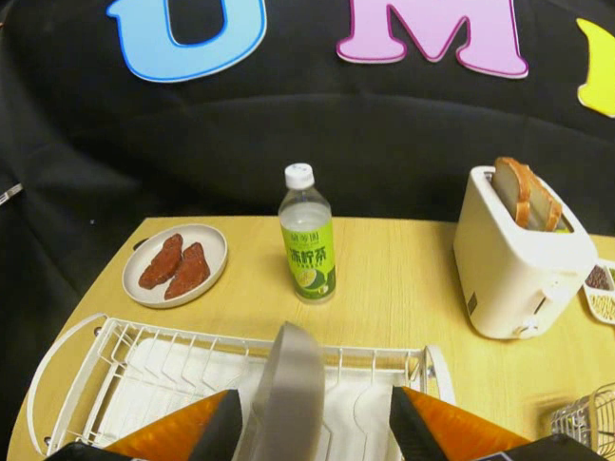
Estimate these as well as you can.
Could you tell me the width of the bottle? about 0.056m
Which of these is closer to the viewer: the bottle or the wooden table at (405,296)? the bottle
Tell me how far it is between the white dish rack at (101,372) and the bottle at (307,234). about 0.375m
So how far away from us is the white dish rack in this picture? about 0.350m
how far away is the small dish at (177,265) from the toaster at (521,263) about 0.489m
Which is closer to the camera if you compare the small dish and the toaster? the toaster
